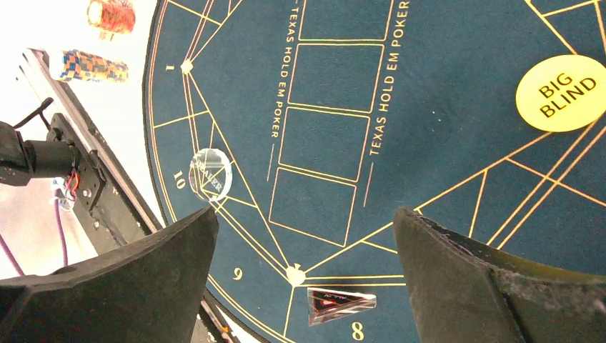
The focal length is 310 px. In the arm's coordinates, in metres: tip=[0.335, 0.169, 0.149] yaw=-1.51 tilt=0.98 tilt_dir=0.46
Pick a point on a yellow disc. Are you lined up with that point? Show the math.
Yellow disc: pixel (560, 93)
Spot straight below the gripper: (385, 194)
Gap right in the picture ≈ 0.121 m
Gap up in the picture ≈ 0.072 m
Picture right, in the arm's axes = (cos(yaw), sin(yaw)) = (cos(-1.51), sin(-1.51)) = (0.061, -0.998)
Picture up, in the arm's axes = (-sin(yaw), cos(yaw)) = (0.998, 0.061)
Move = gap right × picture right + gap up × picture up = 0.121 × (0.061, -0.998) + 0.072 × (0.998, 0.061) = (0.079, -0.116) m
Target = tip + move = (0.335, 0.169) + (0.079, -0.116) = (0.414, 0.053) m
Length of the move = √(0.079² + (-0.116)²) = 0.140 m
Lined up (within 0.02 m)? 0.140 ≥ 0.02, so no
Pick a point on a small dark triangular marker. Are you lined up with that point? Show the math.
Small dark triangular marker: pixel (331, 304)
Spot straight below the gripper: (385, 194)
Gap right in the picture ≈ -0.038 m
Gap up in the picture ≈ -0.092 m
Picture right, in the arm's axes = (cos(yaw), sin(yaw)) = (cos(-1.51), sin(-1.51)) = (0.061, -0.998)
Picture up, in the arm's axes = (-sin(yaw), cos(yaw)) = (0.998, 0.061)
Move = gap right × picture right + gap up × picture up = -0.038 × (0.061, -0.998) + (-0.092) × (0.998, 0.061) = (-0.094, 0.032) m
Target = tip + move = (0.335, 0.169) + (-0.094, 0.032) = (0.241, 0.201) m
Length of the move = √((-0.094)² + 0.032²) = 0.099 m
Lined up (within 0.02 m)? 0.099 ≥ 0.02, so no
